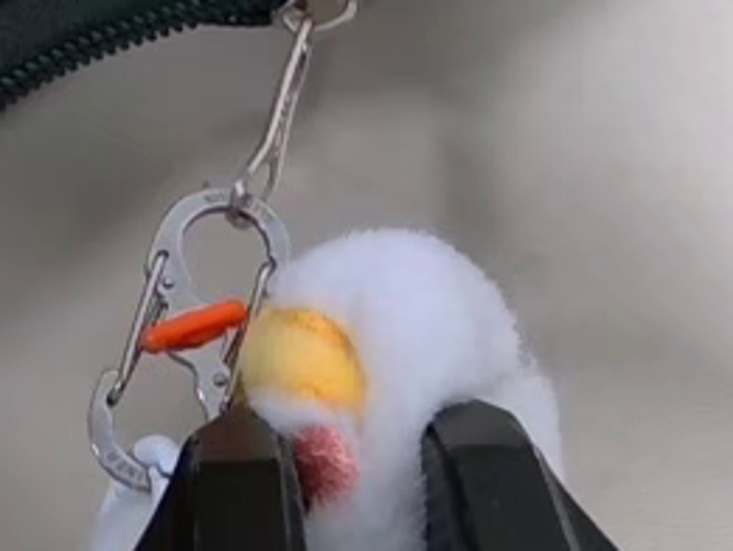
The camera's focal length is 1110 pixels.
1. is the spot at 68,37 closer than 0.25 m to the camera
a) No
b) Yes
b)
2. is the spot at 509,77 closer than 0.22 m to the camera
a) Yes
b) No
a)
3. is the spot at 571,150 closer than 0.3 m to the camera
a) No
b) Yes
b)
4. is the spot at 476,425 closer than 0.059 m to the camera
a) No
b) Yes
a)
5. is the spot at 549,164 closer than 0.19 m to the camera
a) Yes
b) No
a)
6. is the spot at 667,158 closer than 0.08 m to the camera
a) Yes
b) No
b)
